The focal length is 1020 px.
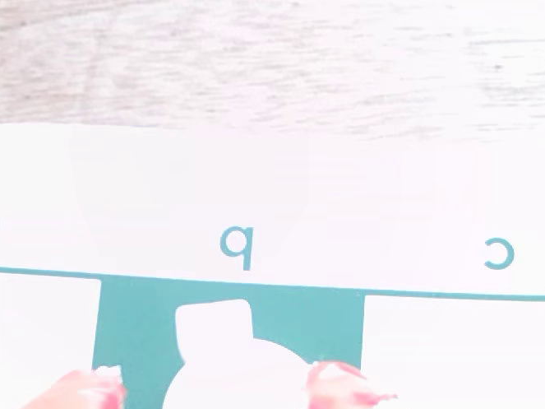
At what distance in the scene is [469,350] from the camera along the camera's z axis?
13.7 cm

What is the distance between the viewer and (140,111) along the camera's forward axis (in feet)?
0.501

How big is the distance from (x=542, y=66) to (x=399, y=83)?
23mm

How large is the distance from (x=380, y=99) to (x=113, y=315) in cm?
5.0

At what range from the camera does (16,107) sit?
0.154 m

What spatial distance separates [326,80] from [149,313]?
0.044 m

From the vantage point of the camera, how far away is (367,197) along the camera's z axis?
0.145 metres

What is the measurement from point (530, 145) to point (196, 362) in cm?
5.8

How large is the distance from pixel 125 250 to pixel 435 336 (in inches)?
1.79

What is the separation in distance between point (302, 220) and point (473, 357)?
0.031 metres

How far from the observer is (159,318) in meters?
0.141

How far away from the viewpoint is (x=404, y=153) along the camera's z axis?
147mm

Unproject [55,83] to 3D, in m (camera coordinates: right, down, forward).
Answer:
(-0.034, -0.019, 0.155)

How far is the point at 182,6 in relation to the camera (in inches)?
6.23

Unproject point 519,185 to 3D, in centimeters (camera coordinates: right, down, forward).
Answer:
(3.6, -0.3, 14.5)

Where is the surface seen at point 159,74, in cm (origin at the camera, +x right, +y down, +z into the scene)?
(-1.7, -2.0, 15.4)

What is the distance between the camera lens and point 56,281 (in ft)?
0.470

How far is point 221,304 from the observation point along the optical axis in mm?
141
